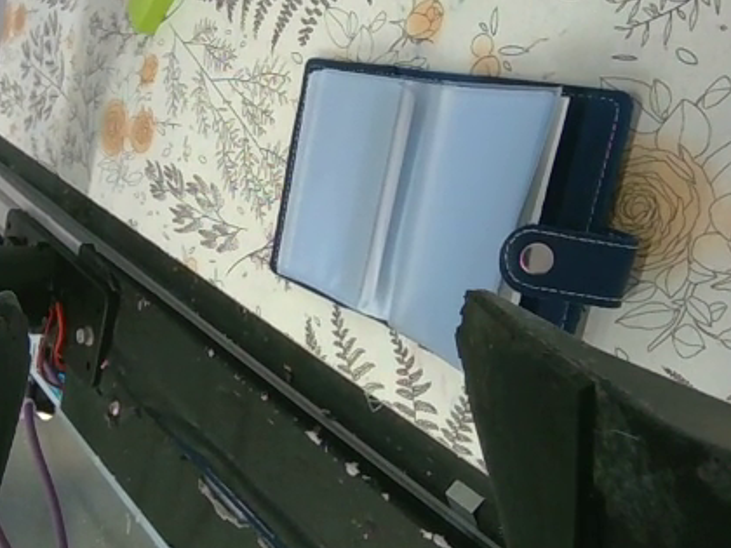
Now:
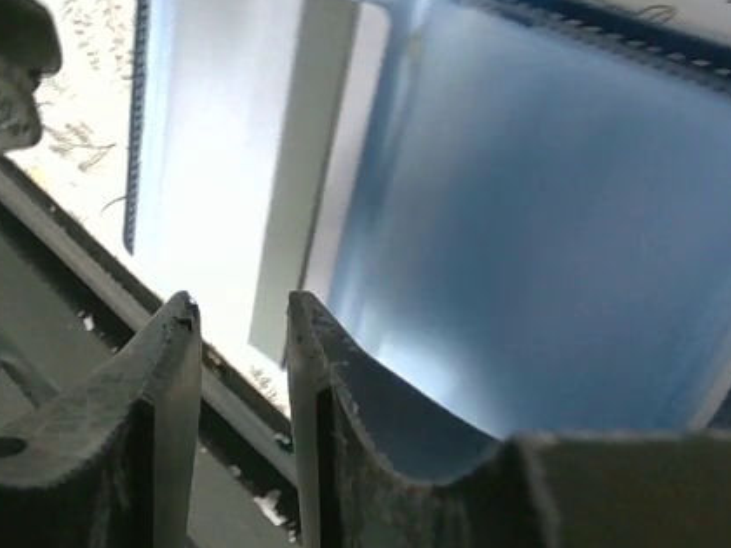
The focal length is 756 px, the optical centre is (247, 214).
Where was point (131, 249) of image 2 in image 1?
[244, 286]
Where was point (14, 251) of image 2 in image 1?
[167, 319]
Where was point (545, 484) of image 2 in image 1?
on the gripper
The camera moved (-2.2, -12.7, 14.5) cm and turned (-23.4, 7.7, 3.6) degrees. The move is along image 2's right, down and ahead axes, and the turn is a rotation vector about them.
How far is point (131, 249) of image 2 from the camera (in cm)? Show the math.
Match in image 1: (244, 286)
Lens distortion: small
With the camera's turn undone = (244, 286) rotated by (23.4, -7.7, -3.6) degrees = (132, -29)
Disparity in y = -29 − 249 = -278 px
Pixels from centre = -29 − 214 = -243 px
Depth = (focal length × move down − pixels from centre × move ahead) / disparity = (756 × (-12.7) − (-243) × 14.5) / (-278) = (-9601.2 − (-3523.5)) / (-278) = -6077.7 / (-278) = 21.9 cm
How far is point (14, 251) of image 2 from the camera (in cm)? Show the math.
Match in image 1: (167, 319)
Lens distortion: small
With the camera's turn undone = (167, 319) rotated by (23.4, -7.7, -3.6) degrees = (54, 12)
Disparity in y = 12 − 251 = -239 px
Pixels from centre = 12 − 214 = -202 px
Depth = (focal length × move down − pixels from centre × move ahead) / disparity = (756 × (-12.7) − (-202) × 14.5) / (-239) = (-9601.2 − (-2929)) / (-239) = -6672.2 / (-239) = 27.9 cm
